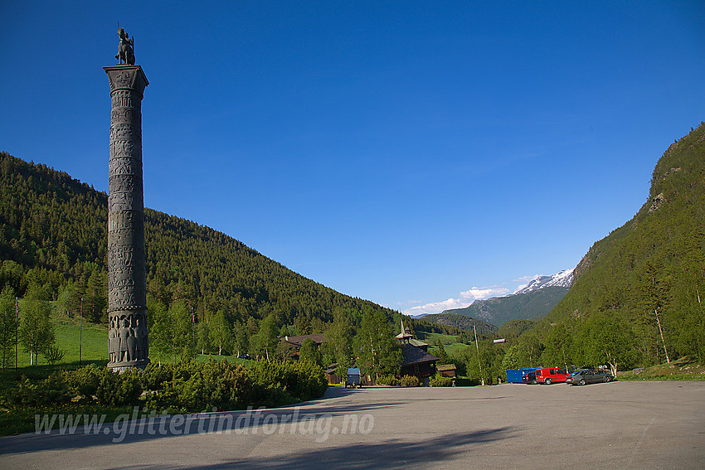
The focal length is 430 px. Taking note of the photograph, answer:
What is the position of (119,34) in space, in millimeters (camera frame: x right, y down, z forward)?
(-14200, -12251, 26312)

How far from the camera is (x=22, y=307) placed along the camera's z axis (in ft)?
171

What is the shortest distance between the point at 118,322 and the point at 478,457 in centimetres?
2053

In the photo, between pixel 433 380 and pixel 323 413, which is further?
pixel 433 380

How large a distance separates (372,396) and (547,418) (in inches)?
520

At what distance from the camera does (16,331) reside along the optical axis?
42.4 m

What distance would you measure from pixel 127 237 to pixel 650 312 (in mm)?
56045

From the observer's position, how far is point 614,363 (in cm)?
4334

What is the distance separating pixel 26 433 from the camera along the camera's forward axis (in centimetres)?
1234

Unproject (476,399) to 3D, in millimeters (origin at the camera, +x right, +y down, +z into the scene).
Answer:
(6687, 8857, 23250)

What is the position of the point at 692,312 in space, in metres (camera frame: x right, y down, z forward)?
(31.49, 7.21, 39.88)

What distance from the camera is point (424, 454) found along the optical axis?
875 cm

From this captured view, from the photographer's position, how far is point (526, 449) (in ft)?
29.3

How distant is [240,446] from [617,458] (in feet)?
25.5

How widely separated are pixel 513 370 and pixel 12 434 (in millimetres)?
45978

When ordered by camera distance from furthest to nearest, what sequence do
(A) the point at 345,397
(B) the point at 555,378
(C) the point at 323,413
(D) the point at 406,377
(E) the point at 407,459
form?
(D) the point at 406,377, (B) the point at 555,378, (A) the point at 345,397, (C) the point at 323,413, (E) the point at 407,459

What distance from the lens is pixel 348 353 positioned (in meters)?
73.7

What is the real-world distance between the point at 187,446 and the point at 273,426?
339 cm

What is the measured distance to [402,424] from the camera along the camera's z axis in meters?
12.8

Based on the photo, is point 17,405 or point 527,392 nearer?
point 17,405

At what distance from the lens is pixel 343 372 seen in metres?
60.3

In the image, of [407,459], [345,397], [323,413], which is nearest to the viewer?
[407,459]

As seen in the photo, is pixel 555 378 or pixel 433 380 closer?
pixel 555 378
